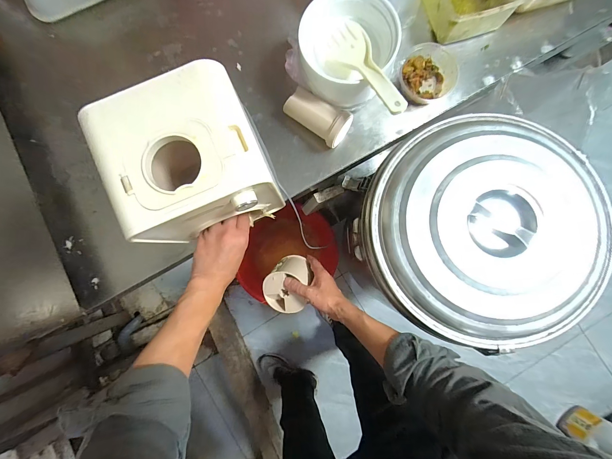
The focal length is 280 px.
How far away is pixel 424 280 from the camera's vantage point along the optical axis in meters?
0.462

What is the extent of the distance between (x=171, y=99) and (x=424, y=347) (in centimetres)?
47.3

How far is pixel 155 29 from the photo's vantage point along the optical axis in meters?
0.592

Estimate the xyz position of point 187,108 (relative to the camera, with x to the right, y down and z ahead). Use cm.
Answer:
(-12.7, -13.0, 29.8)

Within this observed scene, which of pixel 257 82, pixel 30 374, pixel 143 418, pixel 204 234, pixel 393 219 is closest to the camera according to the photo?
pixel 143 418

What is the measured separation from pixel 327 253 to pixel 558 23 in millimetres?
817

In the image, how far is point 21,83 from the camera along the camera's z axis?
57.1cm

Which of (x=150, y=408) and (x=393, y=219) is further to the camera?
(x=393, y=219)

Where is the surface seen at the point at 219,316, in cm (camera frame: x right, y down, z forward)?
(-36.4, 36.8, 116.7)

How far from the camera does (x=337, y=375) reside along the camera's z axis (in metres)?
1.234

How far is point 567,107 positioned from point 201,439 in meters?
1.848

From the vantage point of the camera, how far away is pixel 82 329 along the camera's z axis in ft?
3.534

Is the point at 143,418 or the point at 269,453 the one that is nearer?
the point at 143,418

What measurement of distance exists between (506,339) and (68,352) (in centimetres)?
136.0

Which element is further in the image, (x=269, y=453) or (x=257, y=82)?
(x=269, y=453)

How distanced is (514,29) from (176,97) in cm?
72.1

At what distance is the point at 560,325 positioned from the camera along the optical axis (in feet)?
1.530

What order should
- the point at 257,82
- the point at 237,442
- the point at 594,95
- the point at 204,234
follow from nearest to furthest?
the point at 204,234, the point at 257,82, the point at 594,95, the point at 237,442

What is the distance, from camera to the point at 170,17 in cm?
59.1

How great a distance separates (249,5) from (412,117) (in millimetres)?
425

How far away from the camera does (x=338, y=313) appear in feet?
1.704

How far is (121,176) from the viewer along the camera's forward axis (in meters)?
0.294

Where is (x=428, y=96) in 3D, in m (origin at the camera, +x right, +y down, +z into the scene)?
(0.254, -0.275, 0.571)
